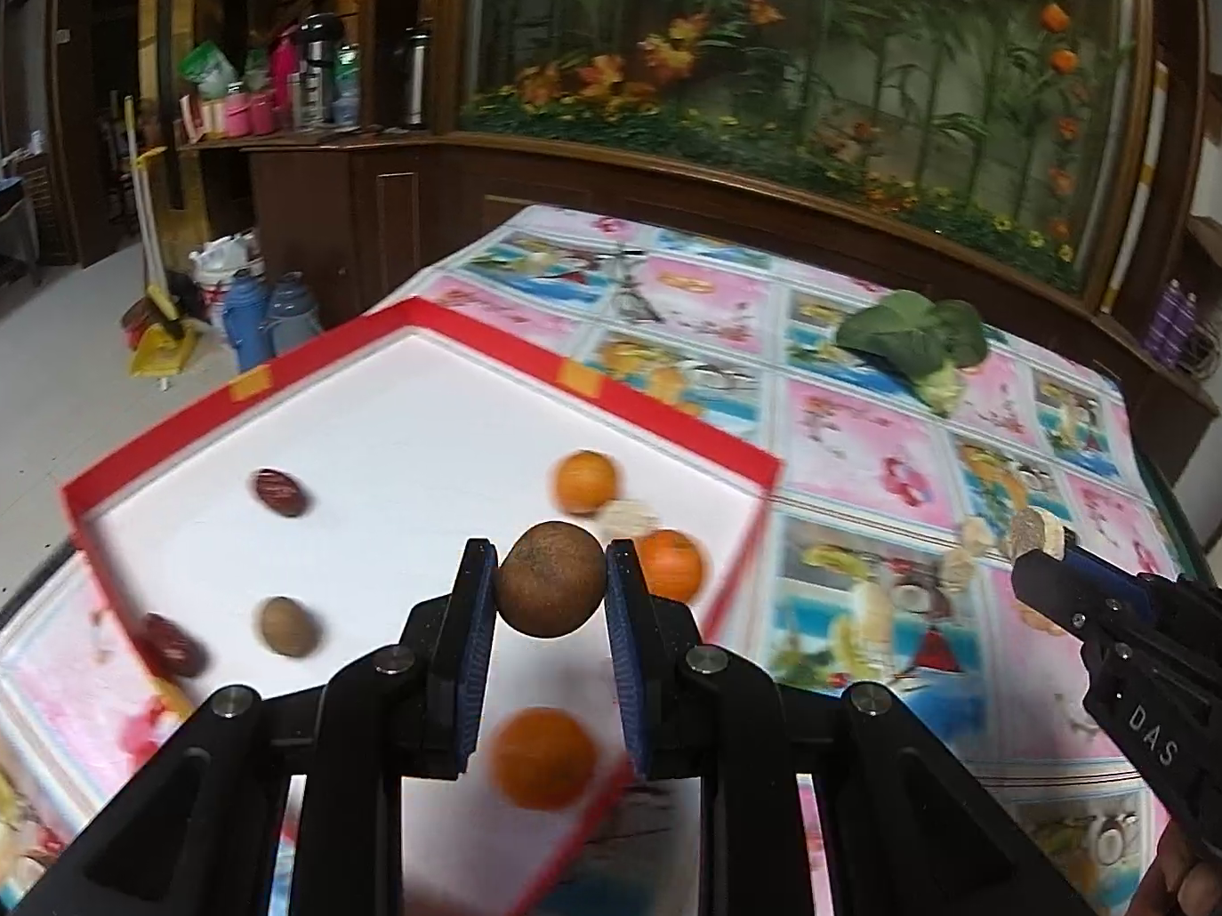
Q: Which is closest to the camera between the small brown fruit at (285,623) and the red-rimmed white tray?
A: The small brown fruit, I think.
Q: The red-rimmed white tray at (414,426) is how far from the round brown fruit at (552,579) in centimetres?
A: Approximately 20 cm.
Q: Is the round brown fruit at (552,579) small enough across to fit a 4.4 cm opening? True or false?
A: true
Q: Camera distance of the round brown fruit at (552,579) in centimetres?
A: Roughly 11 cm.
